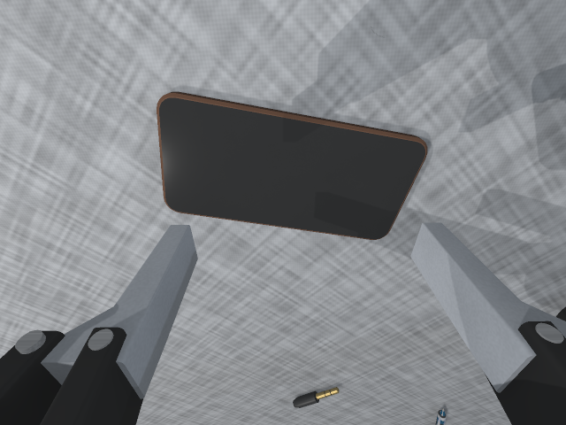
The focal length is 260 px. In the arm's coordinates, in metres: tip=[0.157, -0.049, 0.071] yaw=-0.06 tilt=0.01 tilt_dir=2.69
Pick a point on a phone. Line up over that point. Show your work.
Phone: at (283, 167)
Going straight down, the gripper lands at: (297, 173)
Error right in the image: about -0.008 m
Error up in the image: about 0.004 m
Image right, in the arm's axes = (cos(yaw), sin(yaw)) = (cos(-0.06), sin(-0.06)) = (0.998, -0.060)
Image up, in the arm's axes = (-sin(yaw), cos(yaw)) = (0.060, 0.998)
Move = error right * image right + error up * image up = -0.008 * (0.998, -0.060) + 0.004 * (0.060, 0.998) = (-0.008, 0.004) m
Target = tip + move = (0.157, -0.049) + (-0.008, 0.004) = (0.149, -0.045) m
Length of the move = sqrt((-0.008)^2 + 0.004^2) = 0.009 m
Lined up already (within 0.02 m)? 0.009 < 0.02, so yes
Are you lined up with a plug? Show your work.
Plug: at (313, 397)
Going straight down, the gripper lands at: (297, 173)
Error right in the image: about 0.028 m
Error up in the image: about -0.292 m
Image right, in the arm's axes = (cos(yaw), sin(yaw)) = (cos(-0.06), sin(-0.06)) = (0.998, -0.060)
Image up, in the arm's axes = (-sin(yaw), cos(yaw)) = (0.060, 0.998)
Move = error right * image right + error up * image up = 0.028 * (0.998, -0.060) + (-0.292) * (0.060, 0.998) = (0.010, -0.293) m
Target = tip + move = (0.157, -0.049) + (0.010, -0.293) = (0.167, -0.342) m
Length of the move = sqrt(0.010^2 + (-0.293)^2) = 0.293 m
Lined up (within 0.02 m)? 0.293 >= 0.02, so no
